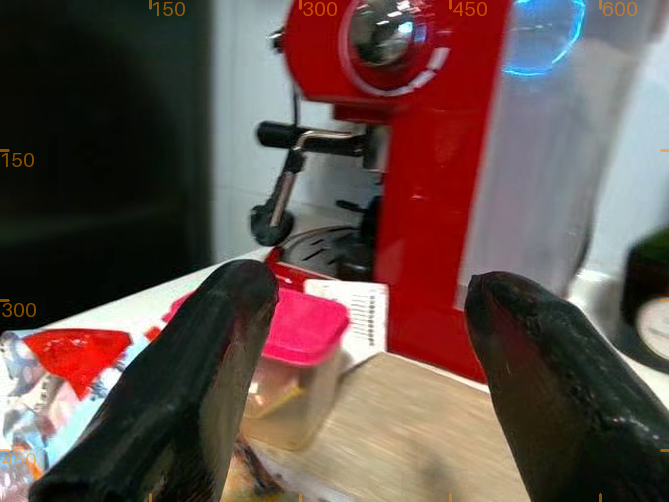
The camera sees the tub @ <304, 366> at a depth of 0.200 meters.
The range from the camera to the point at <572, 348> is 0.065 meters.
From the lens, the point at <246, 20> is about 0.582 meters away.
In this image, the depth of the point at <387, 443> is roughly 0.229 meters.
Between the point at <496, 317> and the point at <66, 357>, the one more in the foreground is the point at <496, 317>.
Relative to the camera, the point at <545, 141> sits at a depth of 0.252 meters.
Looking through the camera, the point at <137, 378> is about 0.060 meters away.
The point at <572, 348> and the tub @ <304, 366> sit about 0.150 meters from each other.
